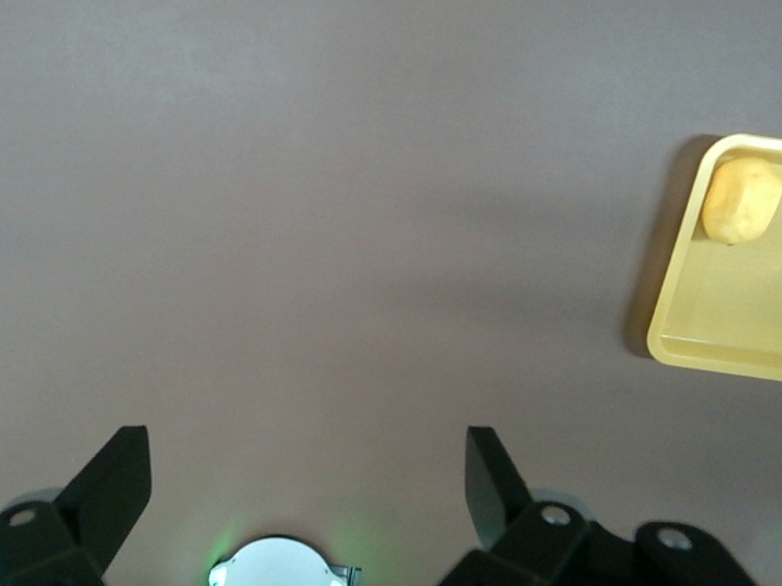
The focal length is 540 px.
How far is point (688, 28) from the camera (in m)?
0.547
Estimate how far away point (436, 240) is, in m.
0.610
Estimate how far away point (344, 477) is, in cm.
68.8
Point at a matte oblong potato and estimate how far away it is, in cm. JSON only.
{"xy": [743, 197], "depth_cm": 55.0}
